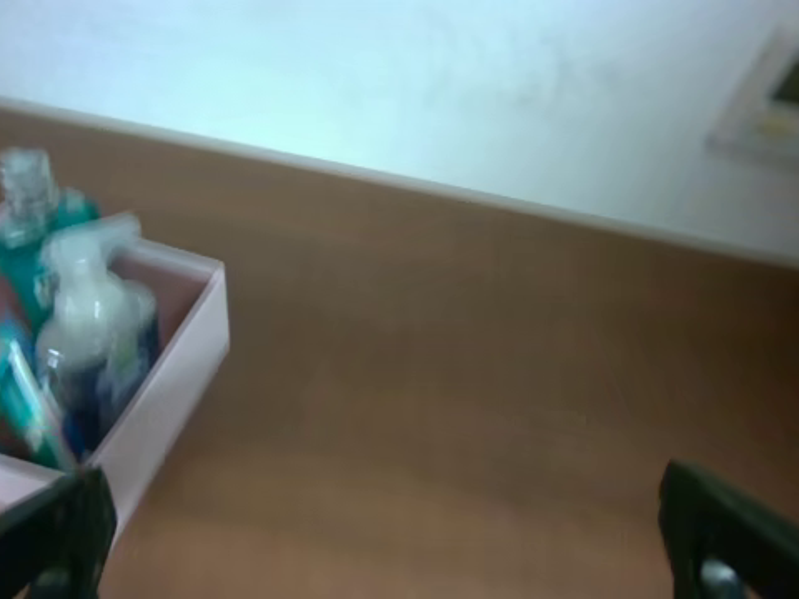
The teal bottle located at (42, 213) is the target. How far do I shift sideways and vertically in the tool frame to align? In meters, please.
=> Left: 0.228 m and down: 0.029 m.
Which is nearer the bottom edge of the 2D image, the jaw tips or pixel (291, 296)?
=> The jaw tips.
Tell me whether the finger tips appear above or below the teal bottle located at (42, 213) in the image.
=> Below.
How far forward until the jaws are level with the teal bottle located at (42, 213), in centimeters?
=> 28.4 cm.
